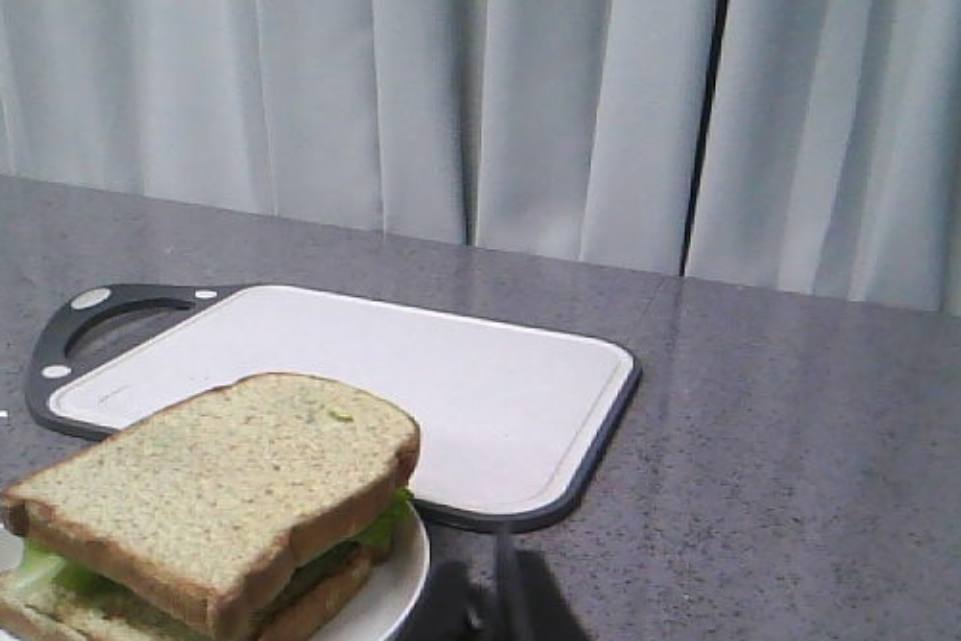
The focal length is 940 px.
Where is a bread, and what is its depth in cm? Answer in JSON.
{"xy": [202, 503], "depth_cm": 34.7}
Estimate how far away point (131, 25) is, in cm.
90.5
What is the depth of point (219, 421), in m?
0.402
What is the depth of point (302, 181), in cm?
89.5
